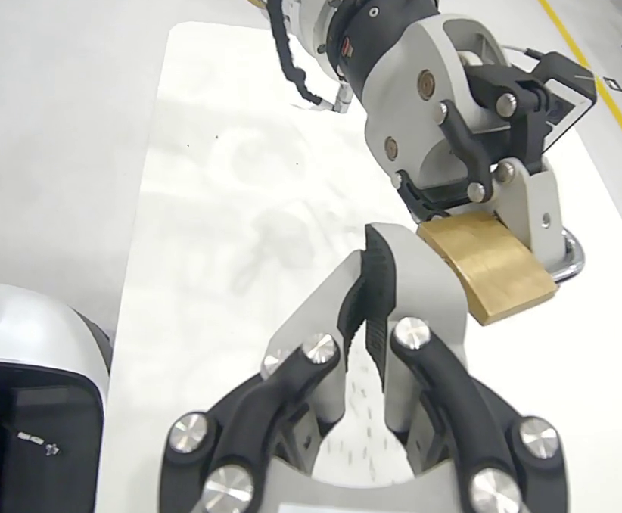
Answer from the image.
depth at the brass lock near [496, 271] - 124 millimeters
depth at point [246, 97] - 448 millimeters
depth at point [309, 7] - 185 millimeters
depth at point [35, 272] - 1095 millimeters
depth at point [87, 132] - 1328 millimeters
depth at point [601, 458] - 301 millimeters
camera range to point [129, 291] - 327 millimeters
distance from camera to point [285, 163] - 408 millimeters
